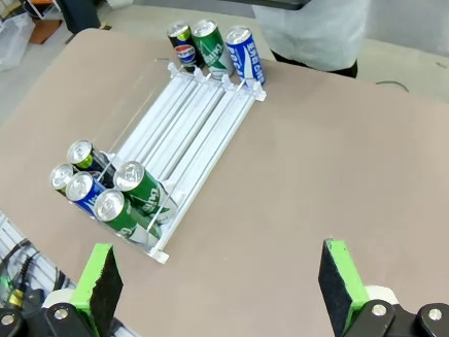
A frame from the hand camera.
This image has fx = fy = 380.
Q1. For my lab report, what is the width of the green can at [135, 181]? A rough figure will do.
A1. Roughly 0.05 meters.

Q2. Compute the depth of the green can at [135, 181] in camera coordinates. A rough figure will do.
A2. The camera is 0.53 meters from the green can at [135, 181].

